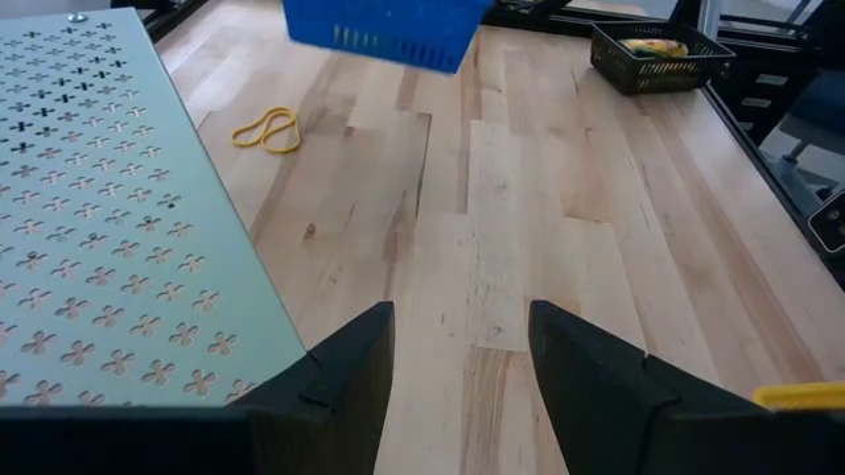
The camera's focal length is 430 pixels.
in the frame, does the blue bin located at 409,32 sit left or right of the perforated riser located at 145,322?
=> right
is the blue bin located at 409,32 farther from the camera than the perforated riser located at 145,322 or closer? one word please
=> farther
